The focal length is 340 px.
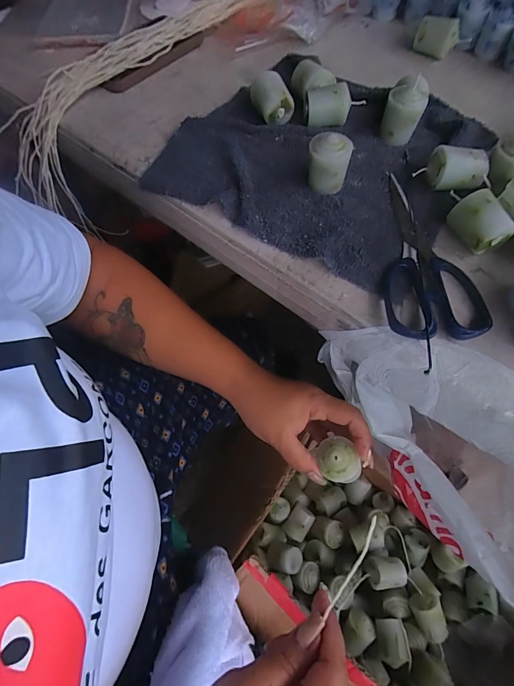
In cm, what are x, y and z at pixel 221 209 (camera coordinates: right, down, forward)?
(-3.4, -12.6, 32.4)

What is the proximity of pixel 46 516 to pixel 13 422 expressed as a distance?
4.8 cm

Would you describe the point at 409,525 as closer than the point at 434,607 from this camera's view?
No

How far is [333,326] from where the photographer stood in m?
0.301

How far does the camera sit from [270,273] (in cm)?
31.0

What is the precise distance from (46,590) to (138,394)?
25.3cm

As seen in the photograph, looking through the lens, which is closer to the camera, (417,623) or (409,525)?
(417,623)

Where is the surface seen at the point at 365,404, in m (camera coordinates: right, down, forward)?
(0.108, 0.061, 0.340)

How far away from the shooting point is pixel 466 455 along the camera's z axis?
16.91 inches

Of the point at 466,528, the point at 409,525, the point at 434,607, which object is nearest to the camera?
the point at 466,528

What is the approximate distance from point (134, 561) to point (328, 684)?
0.533ft

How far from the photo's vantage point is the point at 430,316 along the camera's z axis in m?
0.263

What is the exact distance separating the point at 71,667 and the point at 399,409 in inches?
12.16

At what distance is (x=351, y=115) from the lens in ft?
1.236

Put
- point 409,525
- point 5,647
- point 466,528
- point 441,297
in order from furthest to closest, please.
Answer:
point 409,525, point 466,528, point 441,297, point 5,647

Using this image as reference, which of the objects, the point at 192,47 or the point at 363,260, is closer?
the point at 363,260

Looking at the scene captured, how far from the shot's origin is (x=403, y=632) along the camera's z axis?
1.457 feet

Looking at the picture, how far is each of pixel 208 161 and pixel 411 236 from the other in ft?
0.704

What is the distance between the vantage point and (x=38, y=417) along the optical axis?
0.557ft

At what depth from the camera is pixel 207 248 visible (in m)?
0.358

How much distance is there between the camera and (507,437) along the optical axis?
248 millimetres

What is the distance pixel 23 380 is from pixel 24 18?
64.8 centimetres

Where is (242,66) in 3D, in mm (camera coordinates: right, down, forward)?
(-19, -357, 444)
